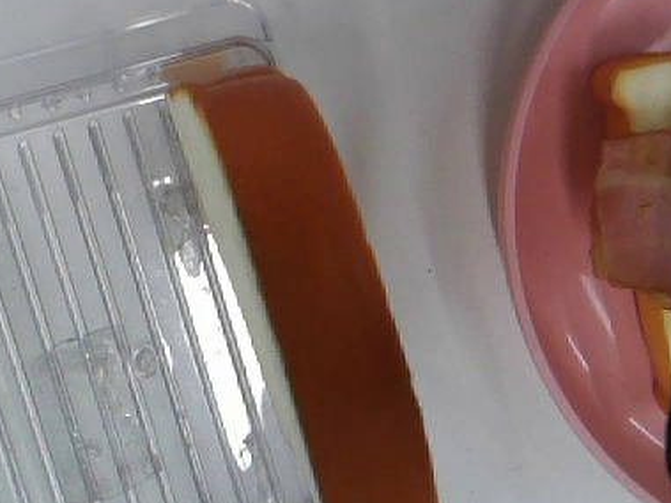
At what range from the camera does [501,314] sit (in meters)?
0.283

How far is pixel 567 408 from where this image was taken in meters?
0.259

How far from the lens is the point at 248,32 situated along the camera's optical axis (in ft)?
0.873

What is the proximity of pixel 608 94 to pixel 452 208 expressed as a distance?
5.8cm

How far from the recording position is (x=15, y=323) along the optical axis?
0.905 feet

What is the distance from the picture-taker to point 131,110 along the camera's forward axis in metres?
0.267

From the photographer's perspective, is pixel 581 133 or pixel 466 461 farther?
pixel 466 461

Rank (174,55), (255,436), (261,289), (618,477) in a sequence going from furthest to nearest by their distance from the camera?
1. (255,436)
2. (618,477)
3. (174,55)
4. (261,289)

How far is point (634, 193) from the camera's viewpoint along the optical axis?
0.793ft

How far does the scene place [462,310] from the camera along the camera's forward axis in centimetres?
28.3

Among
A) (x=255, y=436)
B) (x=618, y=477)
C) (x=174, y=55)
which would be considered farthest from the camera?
(x=255, y=436)

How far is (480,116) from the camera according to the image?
27.3 cm

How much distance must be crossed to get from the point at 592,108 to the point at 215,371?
0.143m

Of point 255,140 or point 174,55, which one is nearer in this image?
point 255,140

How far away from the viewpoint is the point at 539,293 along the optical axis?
0.863 feet

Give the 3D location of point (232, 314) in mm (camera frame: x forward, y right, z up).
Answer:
(278, -32, -20)

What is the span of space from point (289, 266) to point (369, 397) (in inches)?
0.98

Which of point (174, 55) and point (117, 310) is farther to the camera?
point (117, 310)

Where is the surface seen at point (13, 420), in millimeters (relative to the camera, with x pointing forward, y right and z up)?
(281, -101, -53)

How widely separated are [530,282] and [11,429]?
16.7 cm

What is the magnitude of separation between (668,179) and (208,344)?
14.5 cm

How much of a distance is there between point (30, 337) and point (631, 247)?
18.2 cm

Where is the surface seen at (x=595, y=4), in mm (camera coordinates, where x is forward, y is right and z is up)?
(255, 77, 73)
